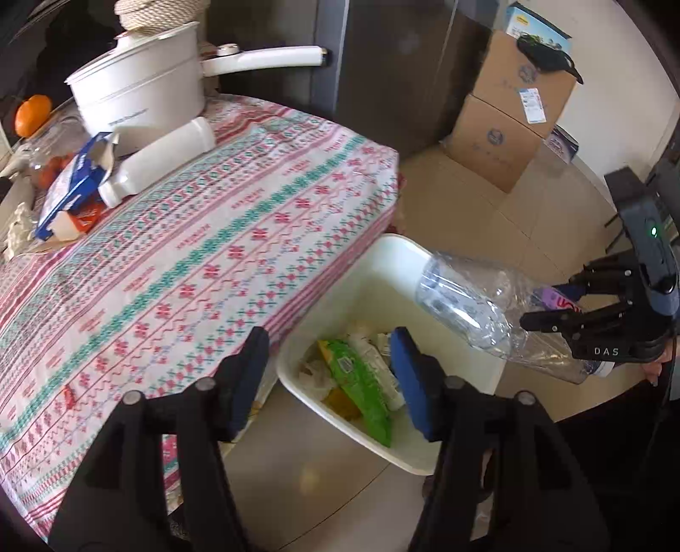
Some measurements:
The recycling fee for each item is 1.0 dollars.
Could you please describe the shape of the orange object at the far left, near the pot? Roughly round
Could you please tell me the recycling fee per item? 1.0 dollars
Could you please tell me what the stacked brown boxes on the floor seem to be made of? They seem to be made of cardboard.
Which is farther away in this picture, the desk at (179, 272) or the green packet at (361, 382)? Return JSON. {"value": "green packet"}
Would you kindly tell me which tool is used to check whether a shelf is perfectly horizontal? A spirit level
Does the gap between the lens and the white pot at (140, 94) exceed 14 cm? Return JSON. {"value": true}
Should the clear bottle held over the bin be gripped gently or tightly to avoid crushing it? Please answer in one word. Gently
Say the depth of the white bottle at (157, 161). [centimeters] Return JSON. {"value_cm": 24.4}
